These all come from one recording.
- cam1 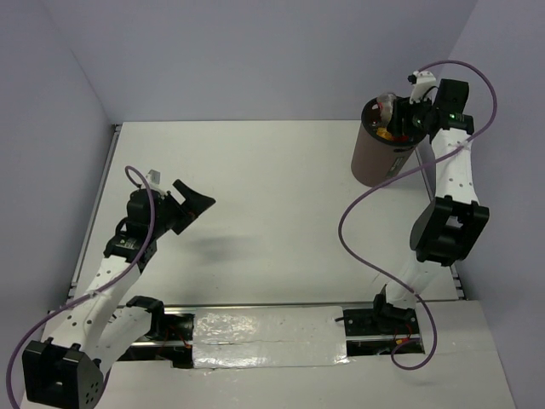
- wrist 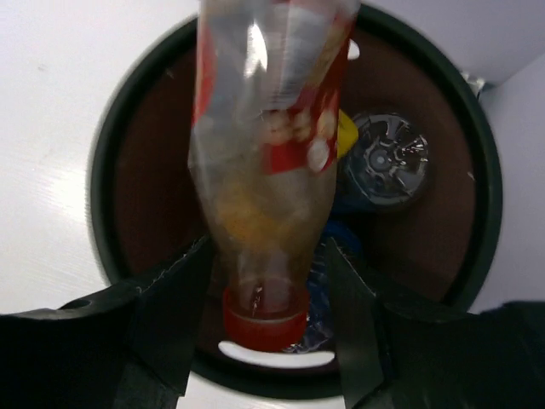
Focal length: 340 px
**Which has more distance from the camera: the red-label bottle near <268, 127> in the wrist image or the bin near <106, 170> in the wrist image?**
bin

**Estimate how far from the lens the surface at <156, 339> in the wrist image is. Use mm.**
86

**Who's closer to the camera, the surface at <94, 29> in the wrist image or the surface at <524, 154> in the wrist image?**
surface at <524, 154> in the wrist image

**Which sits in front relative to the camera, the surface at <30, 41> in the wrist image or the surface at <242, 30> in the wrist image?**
surface at <242, 30> in the wrist image

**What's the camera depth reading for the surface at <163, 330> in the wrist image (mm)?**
91

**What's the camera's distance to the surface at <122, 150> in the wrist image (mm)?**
166

